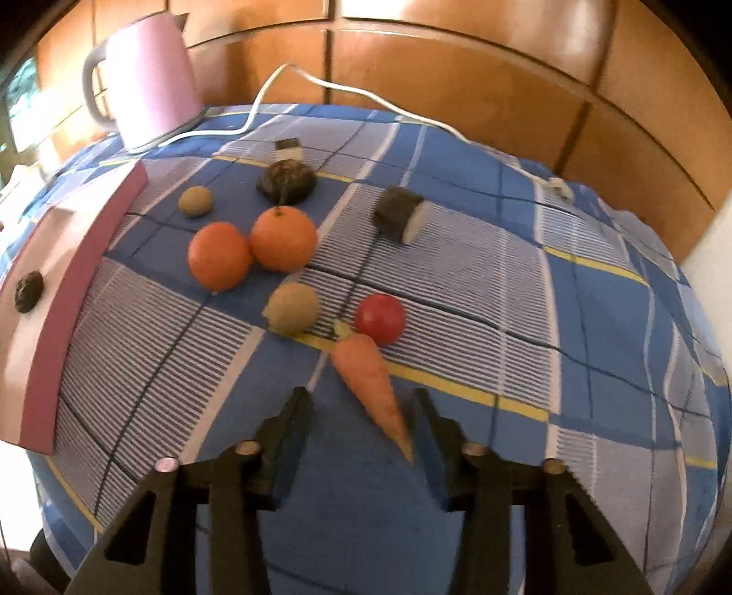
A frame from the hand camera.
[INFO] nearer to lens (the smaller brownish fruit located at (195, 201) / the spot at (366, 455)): spot at (366, 455)
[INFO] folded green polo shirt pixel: no folded green polo shirt visible
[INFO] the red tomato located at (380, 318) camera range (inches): 5.2
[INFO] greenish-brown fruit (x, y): (293, 307)
